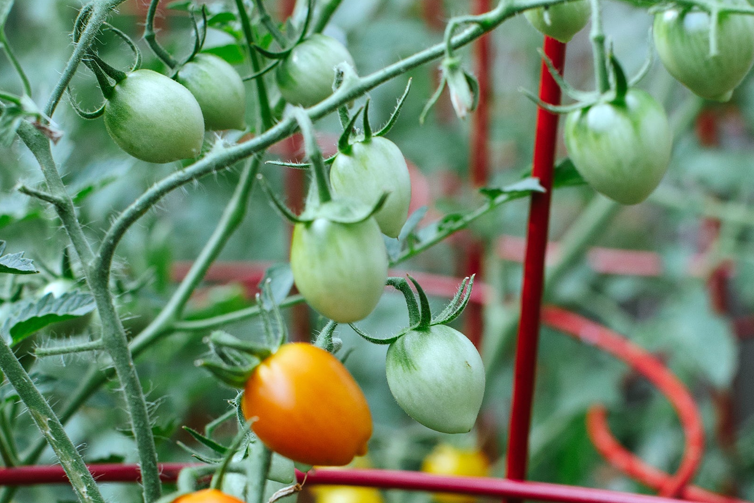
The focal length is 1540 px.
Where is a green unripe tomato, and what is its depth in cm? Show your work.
Position in the image: (621, 145)
Edge pixels: (608, 102), (637, 201)
Apparent size = sqrt((637 - 608)^2 + (201 - 102)^2) = 103 px
Real size: about 3.3 cm
Distance = focal length * real size / apparent size = 1540 * 3.3 / 103 = 49.3 cm
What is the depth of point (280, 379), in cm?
42.0
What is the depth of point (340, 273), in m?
0.43
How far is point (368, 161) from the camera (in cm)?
48.1
